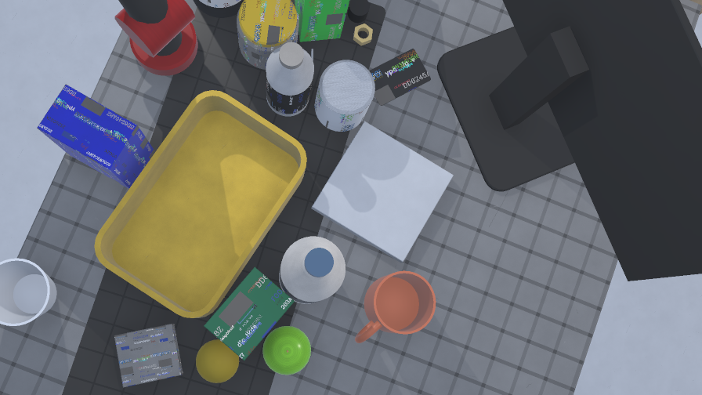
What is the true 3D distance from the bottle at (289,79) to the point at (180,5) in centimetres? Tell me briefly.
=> The distance is about 16.8cm.
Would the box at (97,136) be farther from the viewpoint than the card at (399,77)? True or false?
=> false
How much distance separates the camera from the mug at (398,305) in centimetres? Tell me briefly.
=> Maybe 117.4cm.
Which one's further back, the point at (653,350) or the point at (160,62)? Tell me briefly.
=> The farther one is the point at (653,350).
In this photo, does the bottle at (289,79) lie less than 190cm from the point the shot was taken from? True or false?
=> true
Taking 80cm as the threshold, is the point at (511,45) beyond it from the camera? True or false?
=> true
